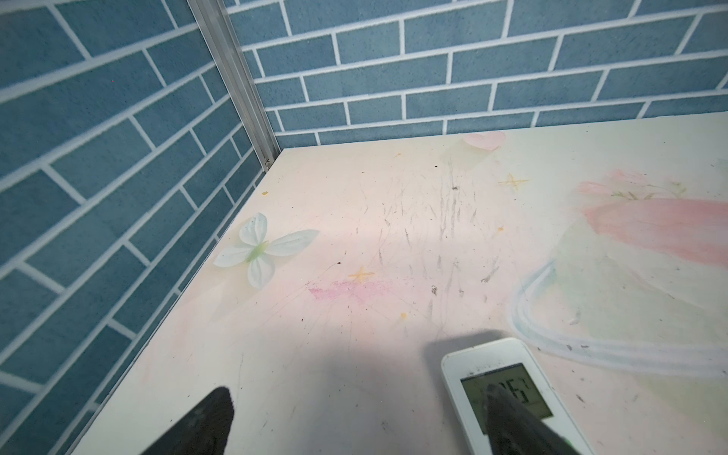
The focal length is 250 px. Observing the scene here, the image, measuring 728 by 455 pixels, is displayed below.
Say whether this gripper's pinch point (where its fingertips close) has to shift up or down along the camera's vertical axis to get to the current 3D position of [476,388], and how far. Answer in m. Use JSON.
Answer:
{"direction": "down", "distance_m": 0.027}

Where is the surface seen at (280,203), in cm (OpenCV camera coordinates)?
(-9.8, -5.6, 33.9)

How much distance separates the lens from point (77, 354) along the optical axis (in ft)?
0.758

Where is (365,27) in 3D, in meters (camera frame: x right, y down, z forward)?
(0.015, -0.276, 0.341)

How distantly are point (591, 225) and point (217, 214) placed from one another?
1.469 feet

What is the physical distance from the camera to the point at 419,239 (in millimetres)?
254

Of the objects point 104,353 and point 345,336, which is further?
point 104,353

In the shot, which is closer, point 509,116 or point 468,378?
point 468,378

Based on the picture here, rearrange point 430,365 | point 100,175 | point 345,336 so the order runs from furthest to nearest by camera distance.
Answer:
1. point 100,175
2. point 345,336
3. point 430,365

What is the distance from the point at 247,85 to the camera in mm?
405

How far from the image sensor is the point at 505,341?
166 mm

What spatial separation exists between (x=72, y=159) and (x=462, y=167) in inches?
15.52

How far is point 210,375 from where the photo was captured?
0.202 m

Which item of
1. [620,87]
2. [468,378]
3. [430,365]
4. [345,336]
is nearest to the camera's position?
[468,378]

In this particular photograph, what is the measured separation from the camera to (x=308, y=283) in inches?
9.62

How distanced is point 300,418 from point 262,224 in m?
0.213

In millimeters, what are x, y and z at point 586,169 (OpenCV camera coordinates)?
(252, -81, 277)

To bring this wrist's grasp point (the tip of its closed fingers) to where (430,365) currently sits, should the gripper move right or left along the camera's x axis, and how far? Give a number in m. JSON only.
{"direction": "right", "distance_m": 0.054}

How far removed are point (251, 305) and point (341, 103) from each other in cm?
33.1

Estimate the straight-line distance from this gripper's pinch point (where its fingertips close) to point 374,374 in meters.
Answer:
0.093

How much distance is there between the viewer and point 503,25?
1.028 feet

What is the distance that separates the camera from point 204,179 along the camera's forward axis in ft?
1.185

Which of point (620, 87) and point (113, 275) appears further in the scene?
point (620, 87)

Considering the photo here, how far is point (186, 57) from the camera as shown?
1.080ft

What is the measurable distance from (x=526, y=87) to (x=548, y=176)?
0.155m

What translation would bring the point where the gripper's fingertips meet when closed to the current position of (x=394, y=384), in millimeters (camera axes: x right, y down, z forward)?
(29, 35, 80)

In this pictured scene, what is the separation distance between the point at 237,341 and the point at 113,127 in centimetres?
23.6
